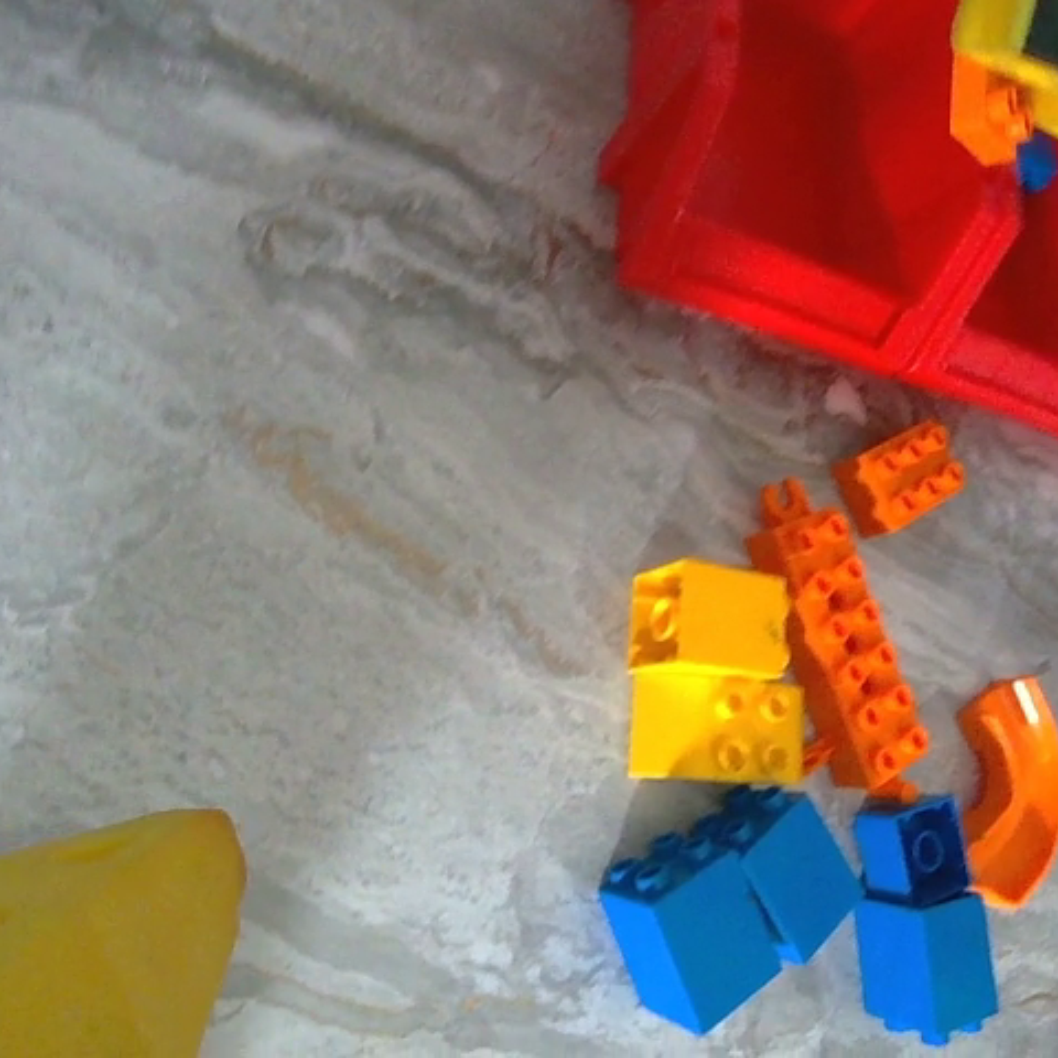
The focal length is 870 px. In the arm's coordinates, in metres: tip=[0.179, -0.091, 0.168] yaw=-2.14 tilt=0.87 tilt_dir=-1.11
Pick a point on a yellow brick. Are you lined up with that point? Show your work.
Yellow brick: pixel (717, 728)
Where the gripper would land if lowered straight down: (349, 804)
Offset right in the image: about 0.105 m
Offset up in the image: about 0.022 m
Image right, in the arm's axes = (cos(yaw), sin(yaw)) = (cos(-2.14), sin(-2.14)) = (-0.539, -0.842)
Image up, in the arm's axes = (-sin(yaw), cos(yaw)) = (0.842, -0.539)
Move = offset right * image right + offset up * image up = 0.105 * (-0.539, -0.842) + 0.022 * (0.842, -0.539) = (-0.038, -0.100) m
Target = tip + move = (0.179, -0.091) + (-0.038, -0.100) = (0.141, -0.191) m
Distance to move = sqrt((-0.038)^2 + (-0.100)^2) = 0.107 m
Lined up (within 0.02 m)? 0.107 >= 0.02, so no
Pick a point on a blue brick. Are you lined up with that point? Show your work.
Blue brick: pixel (682, 909)
Where the gripper would land if lowered straight down: (349, 804)
Offset right in the image: about 0.084 m
Offset up in the image: about -0.027 m
Image right, in the arm's axes = (cos(yaw), sin(yaw)) = (cos(-2.14), sin(-2.14)) = (-0.539, -0.842)
Image up, in the arm's axes = (-sin(yaw), cos(yaw)) = (0.842, -0.539)
Move = offset right * image right + offset up * image up = 0.084 * (-0.539, -0.842) + (-0.027) * (0.842, -0.539) = (-0.068, -0.056) m
Target = tip + move = (0.179, -0.091) + (-0.068, -0.056) = (0.111, -0.147) m
Distance to move = sqrt((-0.068)^2 + (-0.056)^2) = 0.088 m
Lined up (within 0.02 m)? 0.088 >= 0.02, so no
